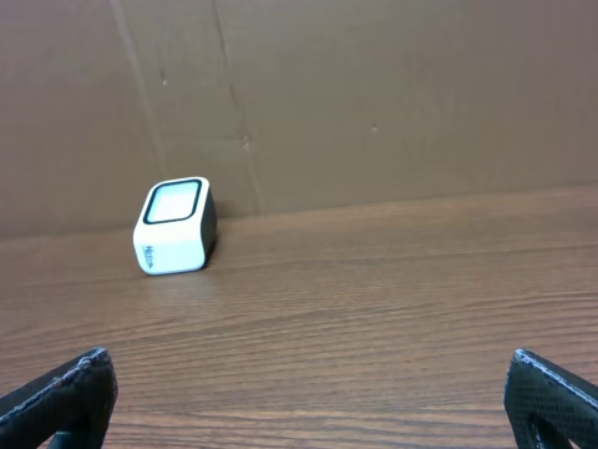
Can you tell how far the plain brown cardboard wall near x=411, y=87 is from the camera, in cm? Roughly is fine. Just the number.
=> 55
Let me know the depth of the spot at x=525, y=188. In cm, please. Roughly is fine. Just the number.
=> 59
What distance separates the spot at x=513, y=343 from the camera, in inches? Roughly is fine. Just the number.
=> 13
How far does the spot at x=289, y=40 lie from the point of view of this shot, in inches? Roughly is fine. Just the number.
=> 21
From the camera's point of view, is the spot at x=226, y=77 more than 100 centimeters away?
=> no
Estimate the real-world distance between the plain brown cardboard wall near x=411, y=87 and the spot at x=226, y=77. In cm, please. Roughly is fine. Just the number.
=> 26
